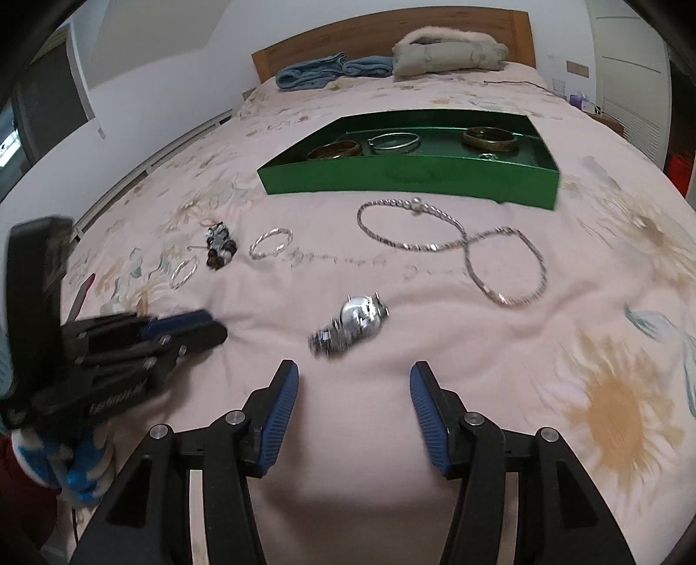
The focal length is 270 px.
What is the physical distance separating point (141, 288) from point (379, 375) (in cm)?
27.2

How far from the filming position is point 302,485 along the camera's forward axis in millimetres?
93

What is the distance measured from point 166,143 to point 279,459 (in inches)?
84.31

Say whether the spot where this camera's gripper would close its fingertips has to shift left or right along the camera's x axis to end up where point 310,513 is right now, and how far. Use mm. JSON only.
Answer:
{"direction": "left", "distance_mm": 19}

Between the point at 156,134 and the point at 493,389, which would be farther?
the point at 156,134

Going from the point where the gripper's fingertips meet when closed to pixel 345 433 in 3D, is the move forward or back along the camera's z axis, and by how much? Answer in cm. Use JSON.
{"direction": "back", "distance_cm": 2.4}

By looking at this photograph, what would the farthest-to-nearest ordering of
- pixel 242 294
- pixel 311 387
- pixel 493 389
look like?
pixel 242 294 → pixel 311 387 → pixel 493 389

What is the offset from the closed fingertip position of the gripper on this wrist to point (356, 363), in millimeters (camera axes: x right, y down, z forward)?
(0, -4, -3)

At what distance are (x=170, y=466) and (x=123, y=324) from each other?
0.476 ft

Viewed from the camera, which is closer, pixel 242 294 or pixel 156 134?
pixel 242 294

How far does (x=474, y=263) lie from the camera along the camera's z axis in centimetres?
14.7

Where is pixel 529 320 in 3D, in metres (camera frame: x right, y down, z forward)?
(0.088, 0.012, 0.113)

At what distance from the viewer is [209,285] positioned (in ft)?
0.65

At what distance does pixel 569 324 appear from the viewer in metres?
0.10

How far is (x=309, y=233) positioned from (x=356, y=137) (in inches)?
10.10

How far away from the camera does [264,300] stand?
169 mm

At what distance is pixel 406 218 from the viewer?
7.48 inches

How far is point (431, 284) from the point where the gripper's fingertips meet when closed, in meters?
0.06

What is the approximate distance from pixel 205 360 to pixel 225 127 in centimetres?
150.2

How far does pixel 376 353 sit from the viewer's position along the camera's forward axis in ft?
0.42

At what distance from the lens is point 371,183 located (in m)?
0.23

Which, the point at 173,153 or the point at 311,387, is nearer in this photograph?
the point at 311,387

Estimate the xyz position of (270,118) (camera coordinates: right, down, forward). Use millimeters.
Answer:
(-329, -703, 853)

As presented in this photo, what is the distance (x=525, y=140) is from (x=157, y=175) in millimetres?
1276

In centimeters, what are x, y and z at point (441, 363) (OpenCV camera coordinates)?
(4.0, 3.0, 11.4)

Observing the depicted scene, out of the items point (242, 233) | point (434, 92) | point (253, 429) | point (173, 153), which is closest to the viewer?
point (253, 429)

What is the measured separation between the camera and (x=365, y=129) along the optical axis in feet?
1.26
